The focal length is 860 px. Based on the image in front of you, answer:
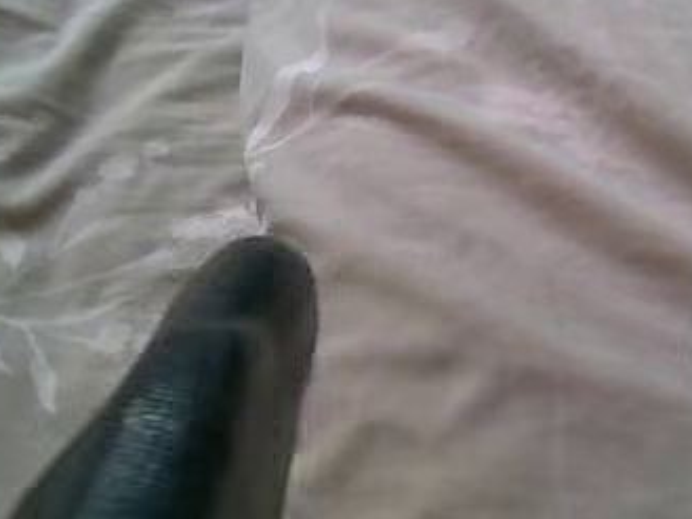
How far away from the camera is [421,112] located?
27.5 centimetres

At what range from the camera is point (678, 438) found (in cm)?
20.0

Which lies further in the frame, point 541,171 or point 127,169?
point 127,169

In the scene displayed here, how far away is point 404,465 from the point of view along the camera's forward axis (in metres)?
0.201

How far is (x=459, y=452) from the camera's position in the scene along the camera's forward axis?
20.1 centimetres

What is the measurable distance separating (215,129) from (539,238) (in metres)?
0.208

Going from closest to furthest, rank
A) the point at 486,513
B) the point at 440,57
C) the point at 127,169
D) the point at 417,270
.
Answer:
the point at 486,513 → the point at 417,270 → the point at 440,57 → the point at 127,169

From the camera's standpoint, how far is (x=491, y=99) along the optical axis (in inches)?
10.93

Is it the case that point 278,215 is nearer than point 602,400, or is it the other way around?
point 602,400

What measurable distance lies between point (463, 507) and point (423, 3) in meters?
0.192

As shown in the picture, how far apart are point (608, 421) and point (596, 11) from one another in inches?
6.61

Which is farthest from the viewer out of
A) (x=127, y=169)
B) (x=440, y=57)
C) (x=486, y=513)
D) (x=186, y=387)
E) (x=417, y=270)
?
(x=127, y=169)

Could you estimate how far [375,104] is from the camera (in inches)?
11.12

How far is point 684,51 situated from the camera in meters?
0.288

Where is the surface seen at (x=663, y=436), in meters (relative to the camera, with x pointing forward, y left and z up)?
(0.201, -0.078, -0.044)

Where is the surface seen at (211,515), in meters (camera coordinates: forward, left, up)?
(0.063, 0.010, -0.019)

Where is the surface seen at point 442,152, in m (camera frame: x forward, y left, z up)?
(0.265, -0.031, 0.033)

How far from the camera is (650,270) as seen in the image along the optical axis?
0.231m

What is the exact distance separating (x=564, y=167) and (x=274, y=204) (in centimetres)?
9.4

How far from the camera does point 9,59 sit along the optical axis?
0.419m

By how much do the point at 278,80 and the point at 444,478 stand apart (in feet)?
0.589

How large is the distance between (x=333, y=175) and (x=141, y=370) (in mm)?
199
